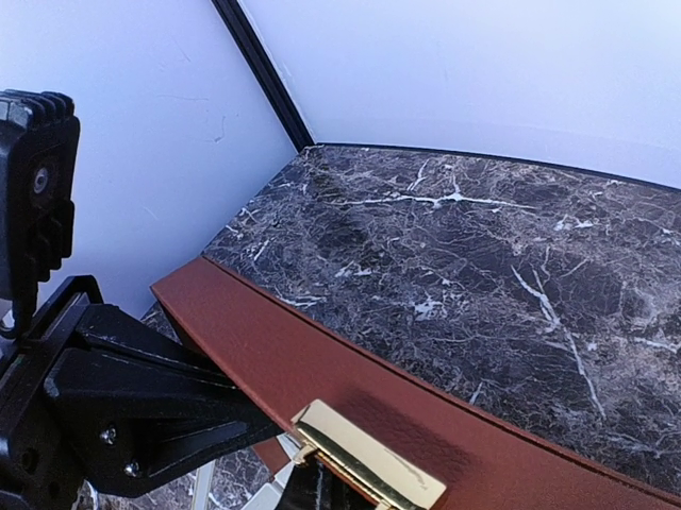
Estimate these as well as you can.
By my estimate, the spot at pixel (265,184) is 71.4cm from the camera.
Seen from the camera, the spot at pixel (153,268) lies at a depth of 58.0cm.
In camera coordinates, the spot at pixel (445,18) has a depth of 36.2cm.
A straight line from the spot at pixel (136,22) to the spot at pixel (265,184) would be 39.8cm long.
A string stretched from the spot at pixel (242,23) to the spot at pixel (445,18) would measure 38.2cm.
The range from the camera to the spot at pixel (612,250) is 28.4cm.
Of the spot at pixel (101,437) and the spot at pixel (242,23), the camera is closer to the spot at pixel (101,437).
